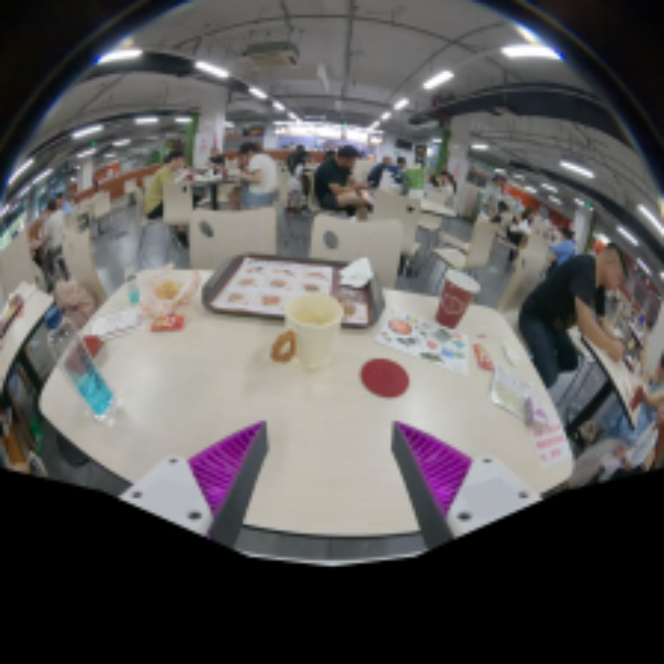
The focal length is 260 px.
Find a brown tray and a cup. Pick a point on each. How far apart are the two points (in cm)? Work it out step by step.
Brown tray: at (372, 294), depth ≈ 62.2 cm
Cup: at (315, 312), depth ≈ 45.7 cm
Difference across the image ≈ 13.7 cm
Depth difference = 62.2 - 45.7 = 16.5 cm
Distance = √(difference across the image² + depth difference²) = √(13.7² + 16.5²) = 21.4 cm
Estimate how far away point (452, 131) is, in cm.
455.0
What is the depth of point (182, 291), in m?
0.501
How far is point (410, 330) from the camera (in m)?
0.570
